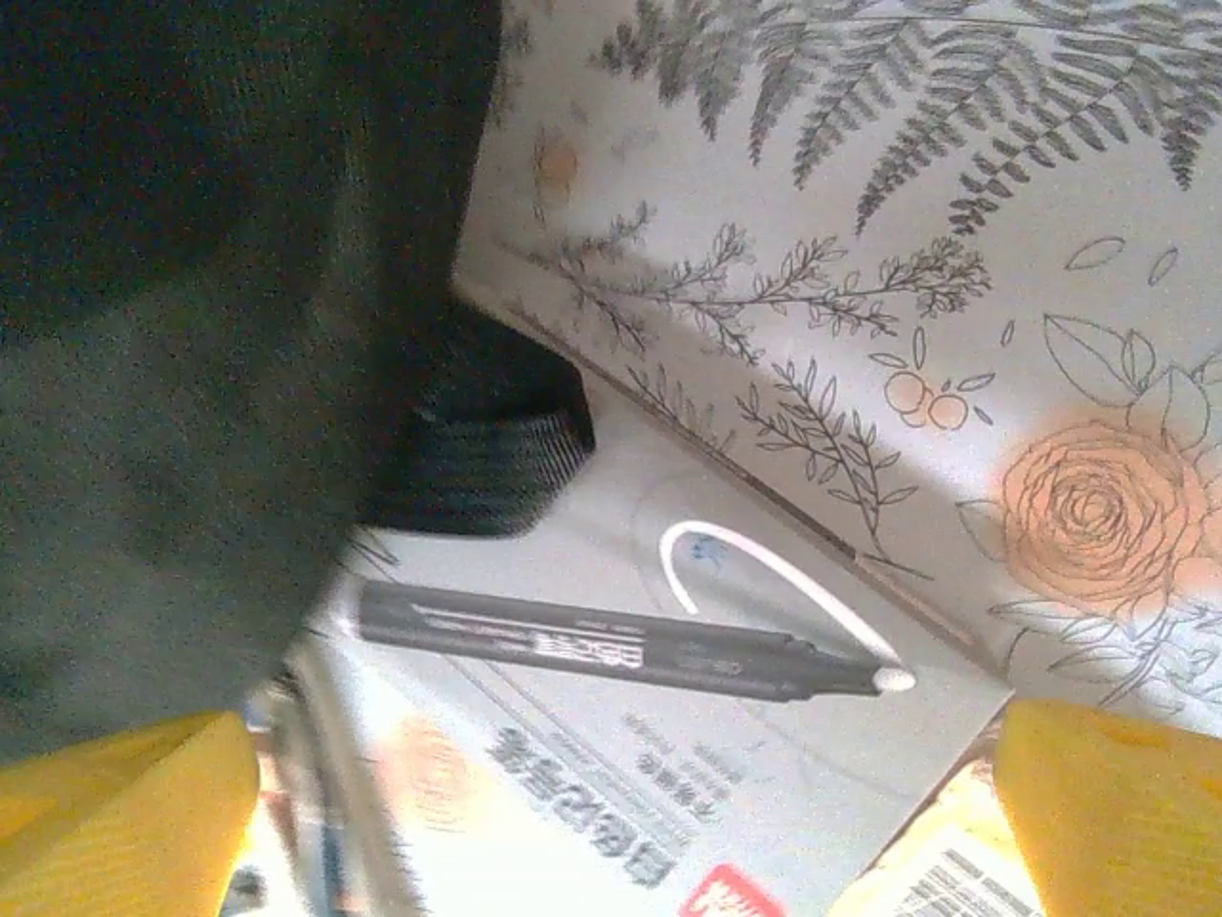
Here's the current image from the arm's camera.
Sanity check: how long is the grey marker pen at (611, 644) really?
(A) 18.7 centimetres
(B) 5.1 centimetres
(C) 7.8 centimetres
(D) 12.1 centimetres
(D)
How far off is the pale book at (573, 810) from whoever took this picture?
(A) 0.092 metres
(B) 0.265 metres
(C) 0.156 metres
(C)
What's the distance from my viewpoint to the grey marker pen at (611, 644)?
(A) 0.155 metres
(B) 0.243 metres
(A)
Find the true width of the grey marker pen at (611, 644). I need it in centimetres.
1.3 centimetres
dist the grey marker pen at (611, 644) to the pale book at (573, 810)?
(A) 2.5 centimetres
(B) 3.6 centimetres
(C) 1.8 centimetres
(B)
